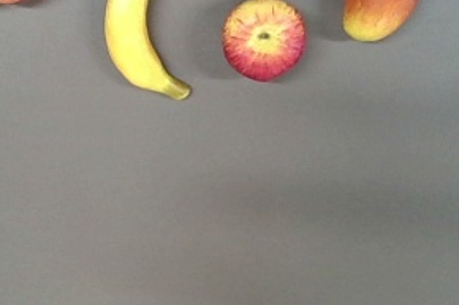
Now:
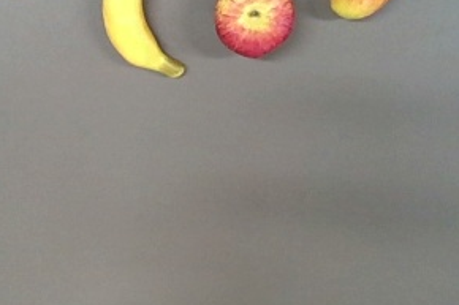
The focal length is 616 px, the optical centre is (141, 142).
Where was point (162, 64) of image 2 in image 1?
[166, 85]
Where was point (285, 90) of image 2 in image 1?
[295, 114]
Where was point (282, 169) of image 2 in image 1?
[290, 195]
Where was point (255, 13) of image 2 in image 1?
[265, 35]
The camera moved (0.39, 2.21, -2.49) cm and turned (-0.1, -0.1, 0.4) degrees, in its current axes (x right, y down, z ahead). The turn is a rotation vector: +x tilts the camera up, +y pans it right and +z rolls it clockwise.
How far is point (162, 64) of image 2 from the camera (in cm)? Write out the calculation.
In image 1: (166, 85)
Lens distortion: small
Corrected for the turn = (166, 85) rotated by (0.1, 0.1, -0.4) degrees = (167, 84)
Disparity in y = 84 - 64 = 20 px
Pixels from centre = 84 - 142 = -58 px
Depth = (focal length * move down - pixels from centre * move ahead) / disparity = (616 * 2.21 - (-58) * (-2.49)) / 20 = (1361.36 - 144.42) / 20 = 1216.94 / 20 = 60.8 cm
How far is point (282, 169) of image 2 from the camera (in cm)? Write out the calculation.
In image 1: (290, 195)
Lens distortion: small
Corrected for the turn = (290, 195) rotated by (0.1, 0.1, -0.4) degrees = (291, 193)
Disparity in y = 193 - 169 = 24 px
Pixels from centre = 193 - 142 = 51 px
Depth = (focal length * move down - pixels from centre * move ahead) / disparity = (616 * 2.21 - 51 * (-2.49)) / 24 = (1361.36 - (-126.99)) / 24 = 1488.35 / 24 = 62.0 cm
